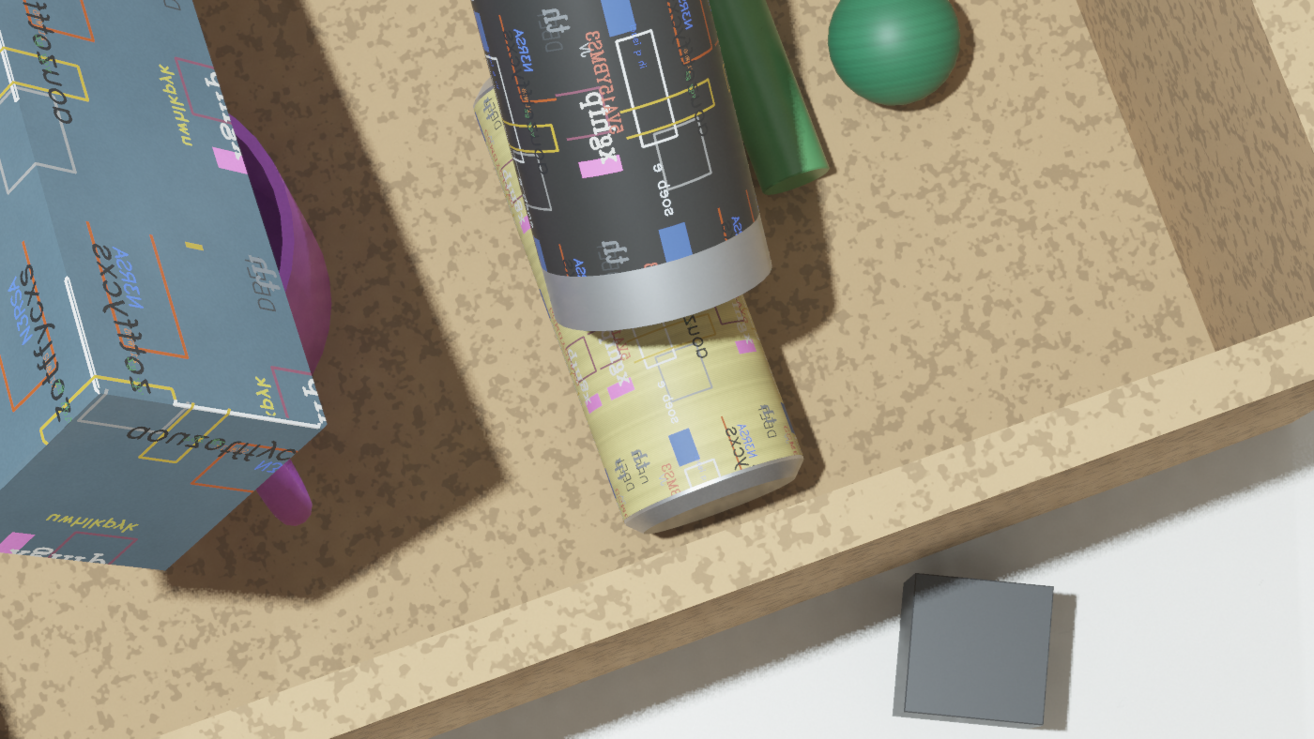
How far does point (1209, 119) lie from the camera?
2.592 feet

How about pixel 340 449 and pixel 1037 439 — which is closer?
pixel 1037 439

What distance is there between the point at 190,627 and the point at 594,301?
0.17 meters

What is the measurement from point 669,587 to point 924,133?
0.23 metres

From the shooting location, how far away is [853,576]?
2.713 ft

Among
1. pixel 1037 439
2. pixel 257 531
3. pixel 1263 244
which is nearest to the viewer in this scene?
pixel 1037 439

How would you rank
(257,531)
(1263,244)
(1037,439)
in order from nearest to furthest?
(1037,439)
(1263,244)
(257,531)

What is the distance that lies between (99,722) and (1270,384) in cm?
35.1

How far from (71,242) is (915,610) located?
27.4 centimetres

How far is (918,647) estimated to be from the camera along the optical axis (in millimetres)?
824

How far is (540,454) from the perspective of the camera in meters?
0.87

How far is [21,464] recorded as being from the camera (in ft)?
2.16

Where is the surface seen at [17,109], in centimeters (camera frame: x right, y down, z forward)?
(-14.4, -5.8, 67.7)

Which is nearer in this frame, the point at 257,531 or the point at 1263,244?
the point at 1263,244

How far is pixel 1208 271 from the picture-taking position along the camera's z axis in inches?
33.36

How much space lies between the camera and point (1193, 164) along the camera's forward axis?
822 millimetres

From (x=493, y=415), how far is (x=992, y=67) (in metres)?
0.18

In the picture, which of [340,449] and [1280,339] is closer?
[1280,339]

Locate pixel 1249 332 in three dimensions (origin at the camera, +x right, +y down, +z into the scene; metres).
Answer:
(0.162, -0.010, 0.826)

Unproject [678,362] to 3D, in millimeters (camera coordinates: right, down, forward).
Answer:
(6, -2, 817)

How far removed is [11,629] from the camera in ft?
2.82

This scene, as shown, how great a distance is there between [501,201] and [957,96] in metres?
0.14

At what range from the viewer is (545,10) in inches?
29.24
